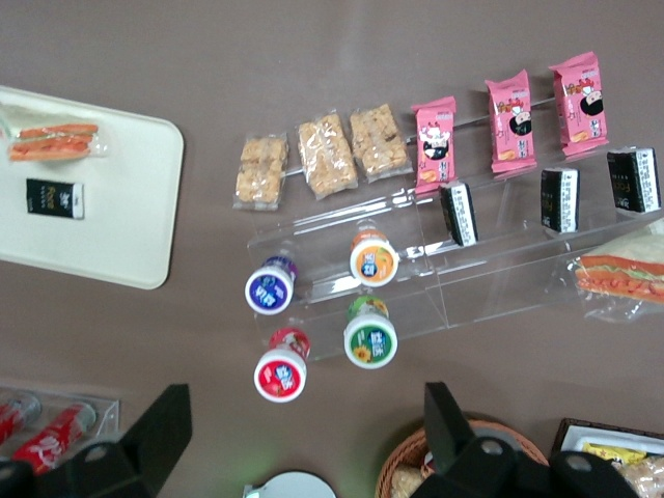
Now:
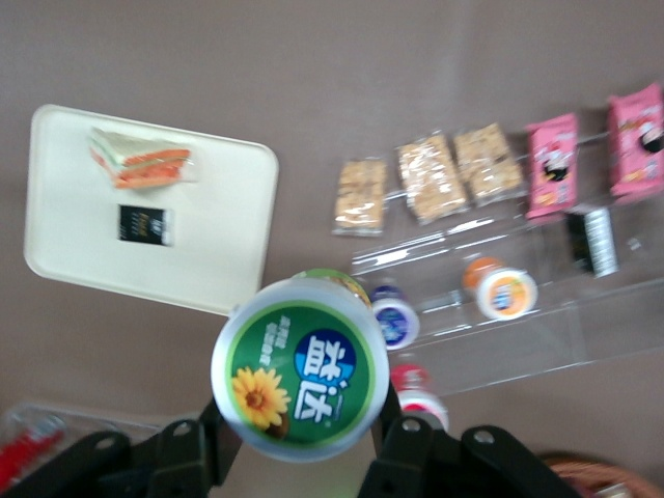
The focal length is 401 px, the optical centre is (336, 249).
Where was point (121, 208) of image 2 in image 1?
[28, 181]
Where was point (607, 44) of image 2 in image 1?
[491, 30]
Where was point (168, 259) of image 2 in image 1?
[80, 233]
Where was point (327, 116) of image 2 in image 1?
[230, 94]
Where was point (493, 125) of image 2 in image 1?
[384, 105]
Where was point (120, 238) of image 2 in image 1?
[30, 211]
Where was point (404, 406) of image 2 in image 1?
[267, 362]
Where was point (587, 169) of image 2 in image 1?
[474, 149]
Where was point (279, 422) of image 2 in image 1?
out of view
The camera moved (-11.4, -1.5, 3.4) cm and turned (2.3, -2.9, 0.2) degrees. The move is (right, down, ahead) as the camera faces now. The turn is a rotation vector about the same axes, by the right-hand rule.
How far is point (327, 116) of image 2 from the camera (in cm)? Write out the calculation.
In image 1: (230, 94)
Lens distortion: small
Corrected for the turn = (230, 94) rotated by (-2.3, 2.9, -0.2) degrees = (252, 114)
Shift in x = 252 − 327 = -75 px
Pixels from centre = 252 − 336 = -84 px
Depth = (focal length × move right − pixels from centre × move ahead) ÷ shift = (401 × (-11.4) − (-84) × 3.4) ÷ (-75) = (-4571.4 − (-285.6)) ÷ (-75) = -4285.8 ÷ (-75) = 57.1 cm
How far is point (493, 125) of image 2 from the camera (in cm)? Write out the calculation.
In image 1: (384, 105)
Lens distortion: small
Corrected for the turn = (384, 105) rotated by (-2.3, 2.9, -0.2) degrees = (403, 122)
Shift in x = 403 − 493 = -90 px
Pixels from centre = 403 − 336 = 67 px
Depth = (focal length × move right − pixels from centre × move ahead) ÷ shift = (401 × (-11.4) − 67 × 3.4) ÷ (-90) = (-4571.4 − 227.8) ÷ (-90) = -4799.2 ÷ (-90) = 53.3 cm
